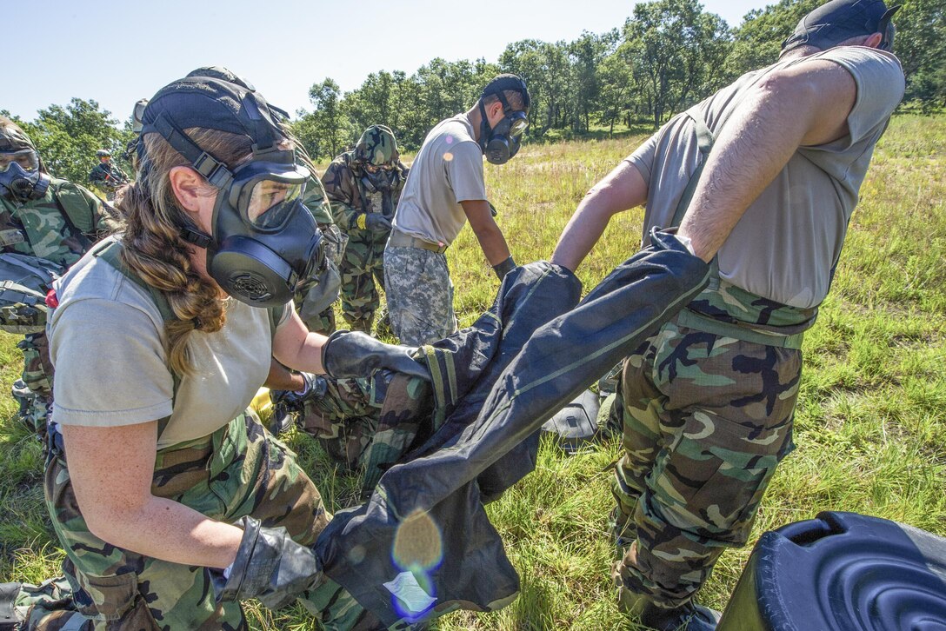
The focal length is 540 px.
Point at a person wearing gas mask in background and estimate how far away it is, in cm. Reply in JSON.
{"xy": [449, 209], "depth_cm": 181.9}
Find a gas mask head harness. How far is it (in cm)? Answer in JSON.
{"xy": [246, 191], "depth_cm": 74.0}
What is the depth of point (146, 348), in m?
0.715
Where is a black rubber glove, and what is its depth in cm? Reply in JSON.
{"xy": [268, 567], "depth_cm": 75.6}
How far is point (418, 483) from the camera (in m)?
0.703
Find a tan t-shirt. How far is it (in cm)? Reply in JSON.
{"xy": [797, 192], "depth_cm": 87.7}
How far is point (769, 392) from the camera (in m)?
0.948
